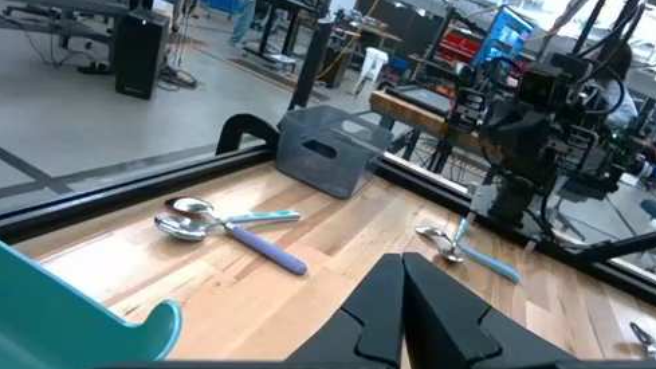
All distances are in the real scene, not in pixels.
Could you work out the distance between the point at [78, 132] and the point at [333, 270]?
2.670 metres
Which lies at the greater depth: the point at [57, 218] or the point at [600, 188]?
the point at [600, 188]
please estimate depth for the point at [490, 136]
0.508 metres
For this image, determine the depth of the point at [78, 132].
2.657 metres
